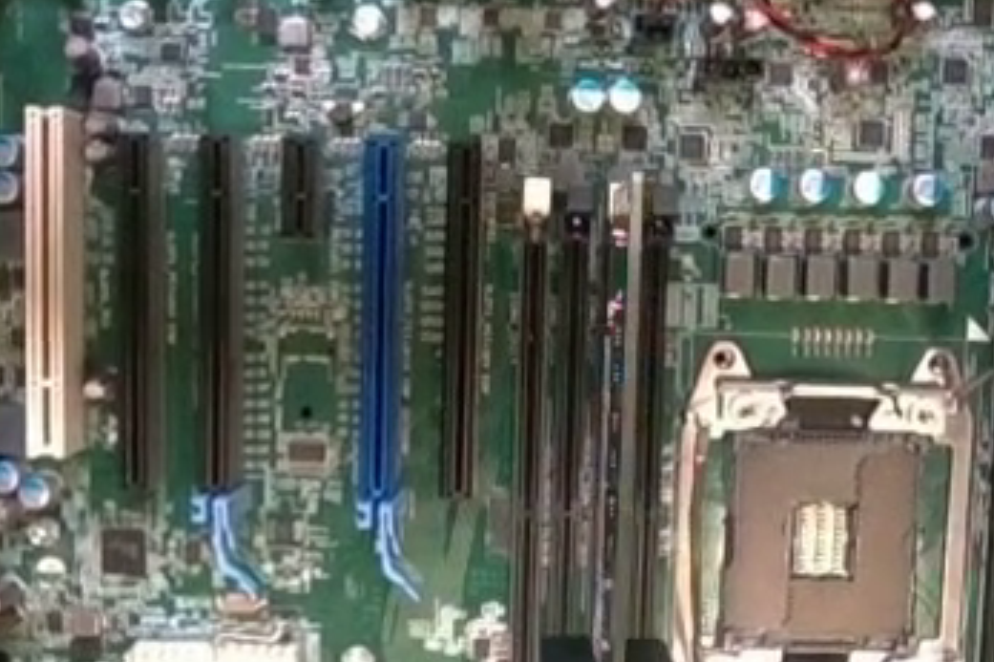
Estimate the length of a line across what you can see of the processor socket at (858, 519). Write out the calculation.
True size: about 7.8 cm
Edges: (675, 513), (967, 524)
Size in the image = sqrt((967 - 675)^2 + (524 - 513)^2) = 292 px
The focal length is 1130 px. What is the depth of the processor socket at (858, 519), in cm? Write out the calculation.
Distance from the camera = focal length * true size / size in the image = 1130 * 7.8 / 292 = 30.2 cm
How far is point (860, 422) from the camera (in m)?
0.293
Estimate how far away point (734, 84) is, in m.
0.286
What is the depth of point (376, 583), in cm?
29.7
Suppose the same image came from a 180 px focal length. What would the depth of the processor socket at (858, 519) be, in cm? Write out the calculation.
Distance from the camera = focal length * true size / size in the image = 180 * 7.8 / 292 = 4.8 cm
